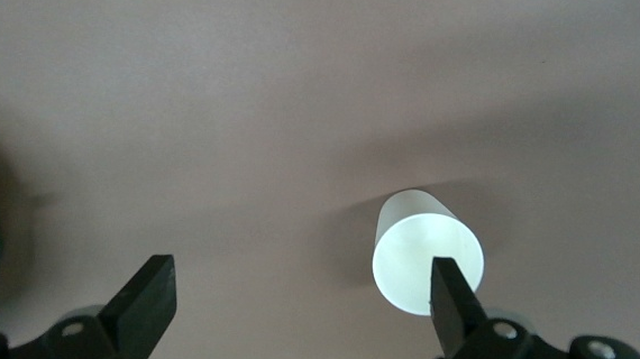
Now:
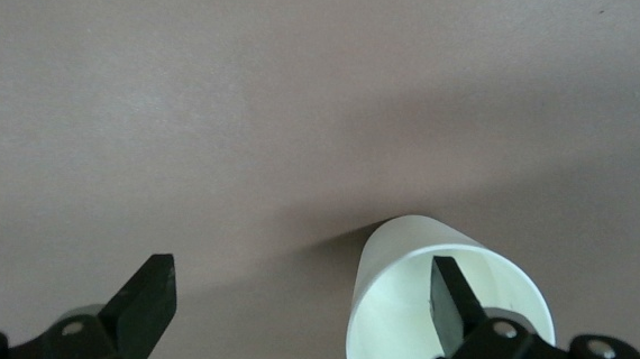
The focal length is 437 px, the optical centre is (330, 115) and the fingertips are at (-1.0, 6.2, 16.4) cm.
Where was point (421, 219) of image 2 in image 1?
[418, 193]
